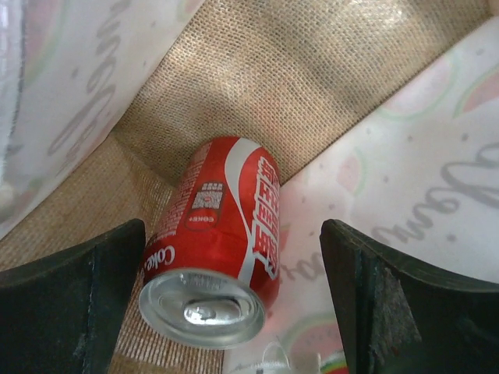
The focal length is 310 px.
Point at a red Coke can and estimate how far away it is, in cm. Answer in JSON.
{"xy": [222, 241], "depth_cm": 12.9}
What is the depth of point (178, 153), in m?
0.215
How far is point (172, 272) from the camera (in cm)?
11.9
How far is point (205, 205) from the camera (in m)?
0.144
